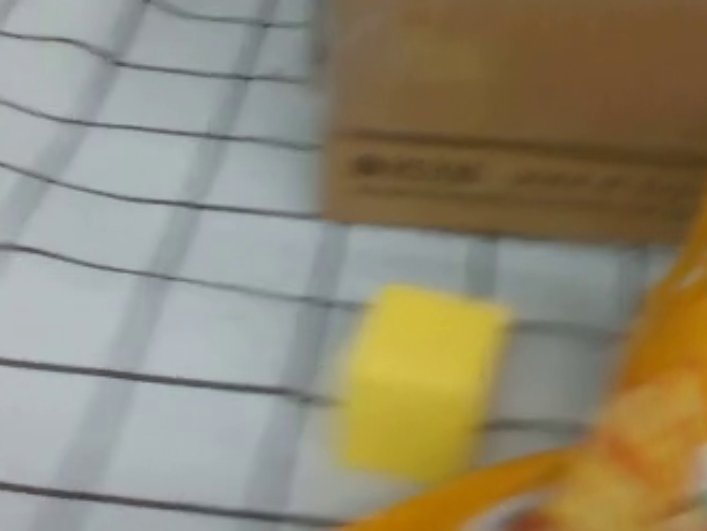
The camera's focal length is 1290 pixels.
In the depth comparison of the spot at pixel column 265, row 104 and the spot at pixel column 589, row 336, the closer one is the spot at pixel column 589, row 336.
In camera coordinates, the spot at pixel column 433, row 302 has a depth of 32 cm.
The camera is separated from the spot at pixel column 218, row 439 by 33 cm.
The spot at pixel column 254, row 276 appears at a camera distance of 39 cm.
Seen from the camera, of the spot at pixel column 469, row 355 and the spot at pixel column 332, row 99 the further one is the spot at pixel column 332, row 99.
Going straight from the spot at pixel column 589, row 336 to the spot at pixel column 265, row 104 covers 14 cm.
